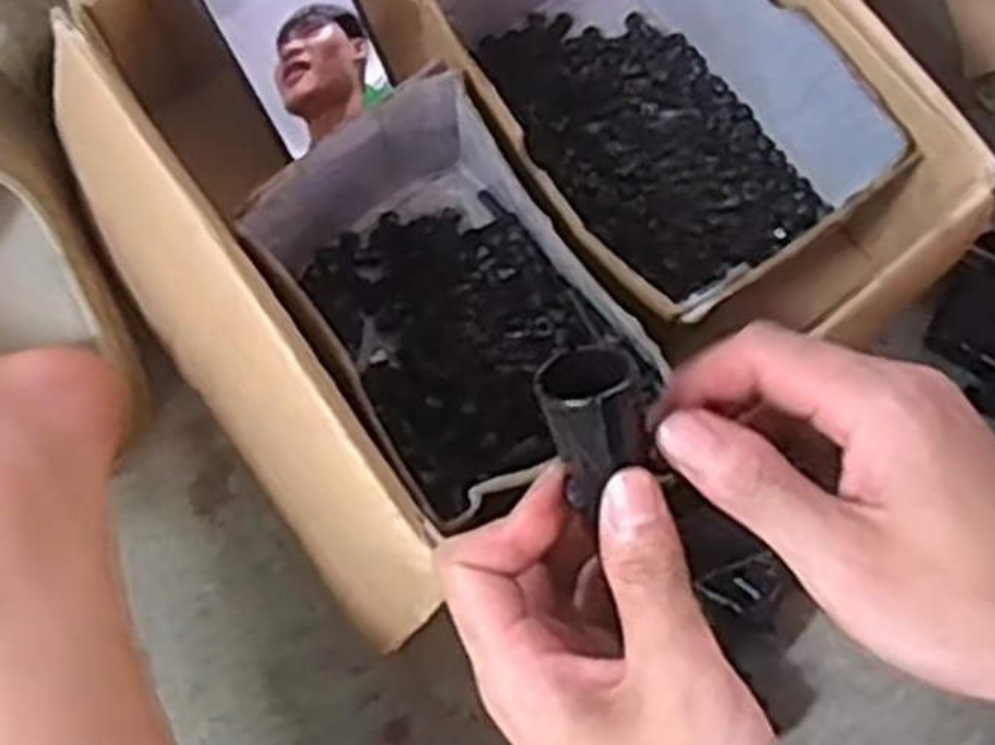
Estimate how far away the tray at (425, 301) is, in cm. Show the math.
Opposite edges: (326, 140), (553, 457)
True size ~ 18.5 cm
Apparent size = sqrt((553 - 326)**2 + (457 - 140)**2) = 390 px
Focal length ~ 1150 px
Depth = focal length * true size / apparent size = 1150 * 18.5 / 390 = 54.6 cm
